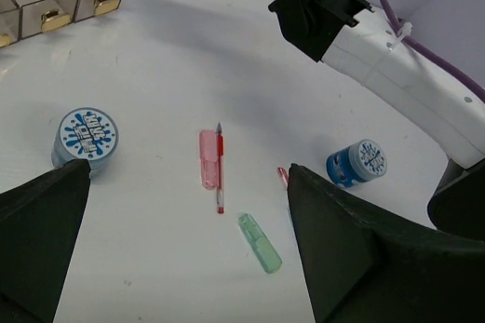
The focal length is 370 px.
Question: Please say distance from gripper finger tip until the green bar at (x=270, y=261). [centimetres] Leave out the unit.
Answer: 39.0

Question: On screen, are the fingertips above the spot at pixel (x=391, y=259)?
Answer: yes

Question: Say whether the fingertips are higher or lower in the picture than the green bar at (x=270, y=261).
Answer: higher

